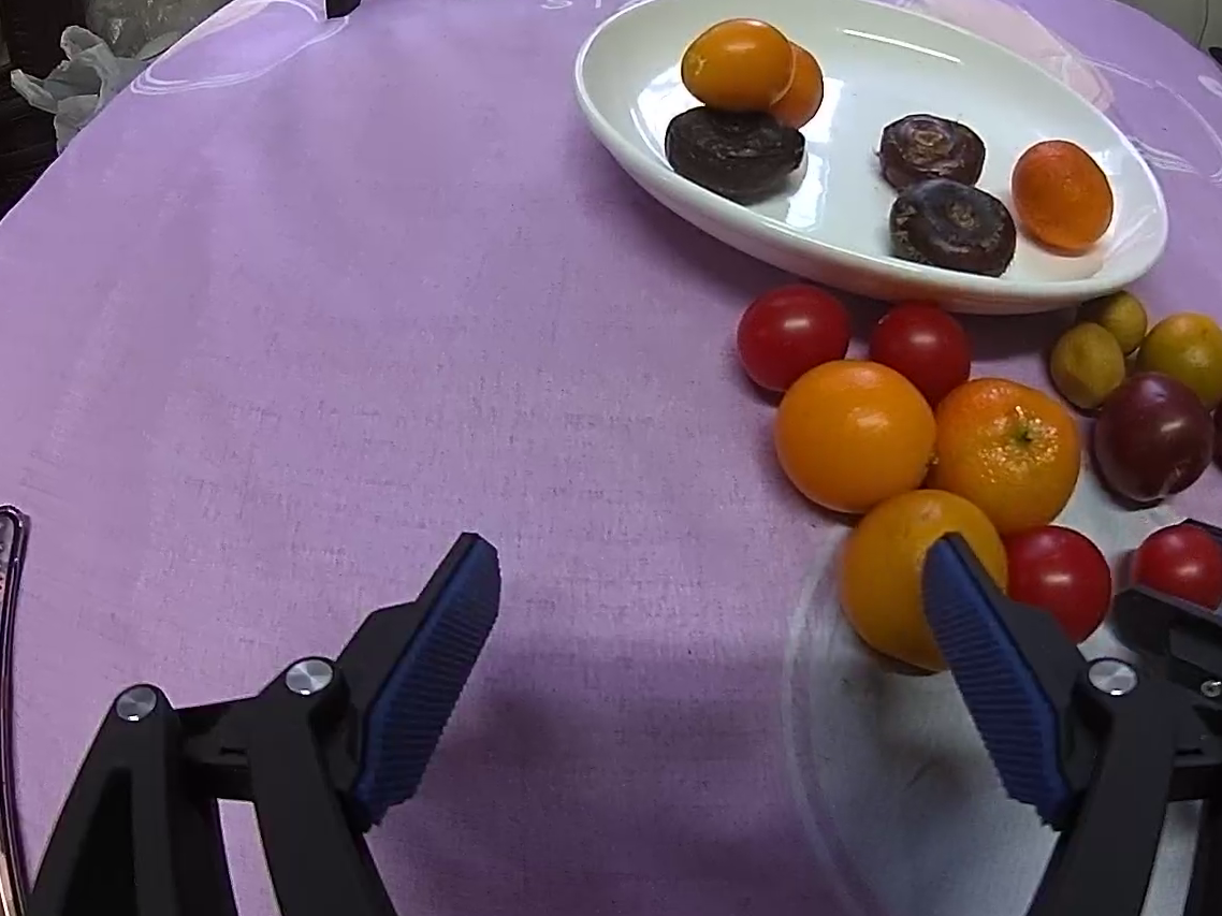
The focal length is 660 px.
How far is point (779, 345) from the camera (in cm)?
16.7
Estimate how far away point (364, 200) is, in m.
0.218
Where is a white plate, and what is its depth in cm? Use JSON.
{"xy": [889, 61], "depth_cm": 31.9}
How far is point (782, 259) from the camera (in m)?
0.182
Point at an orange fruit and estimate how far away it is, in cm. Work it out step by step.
Location: (854, 430)
Edges: (781, 467), (924, 399)
Size in pixels = √((924 - 781)² + (467 - 399)²) = 158 px
Physical size ≈ 3.7 cm
Depth = focal length · physical size / size in pixels = 660 · 3.7 / 158 = 15.5 cm
